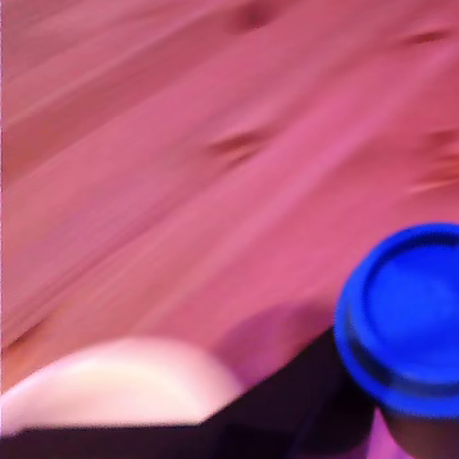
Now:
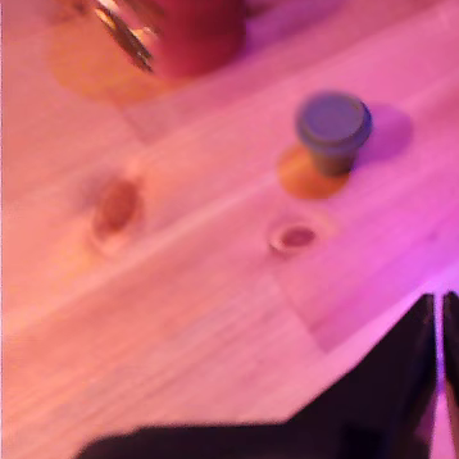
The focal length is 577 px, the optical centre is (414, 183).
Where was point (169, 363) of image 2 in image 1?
out of view
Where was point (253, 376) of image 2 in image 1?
out of view
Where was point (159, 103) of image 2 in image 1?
out of view
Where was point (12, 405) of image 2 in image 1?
out of view
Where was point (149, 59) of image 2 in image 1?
out of view
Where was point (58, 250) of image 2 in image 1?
out of view
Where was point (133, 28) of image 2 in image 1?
out of view
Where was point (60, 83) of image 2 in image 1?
out of view
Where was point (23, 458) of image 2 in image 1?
out of view
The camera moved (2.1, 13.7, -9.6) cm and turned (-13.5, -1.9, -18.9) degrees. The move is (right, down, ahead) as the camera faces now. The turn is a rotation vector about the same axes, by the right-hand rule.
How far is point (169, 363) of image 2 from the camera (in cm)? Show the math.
Match in image 1: out of view, so can't triangulate
Depth ≈ 24.8 cm
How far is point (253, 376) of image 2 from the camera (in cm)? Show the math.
Match in image 1: out of view, so can't triangulate
Depth ≈ 25.0 cm
